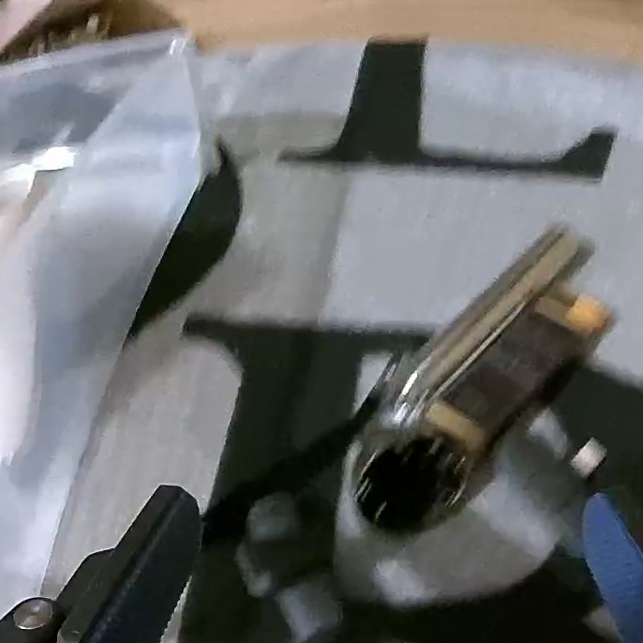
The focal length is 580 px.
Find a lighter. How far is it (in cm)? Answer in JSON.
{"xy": [507, 355], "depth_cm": 18.7}
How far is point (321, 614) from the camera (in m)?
0.14
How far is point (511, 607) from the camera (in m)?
0.14
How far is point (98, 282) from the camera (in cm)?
18.5
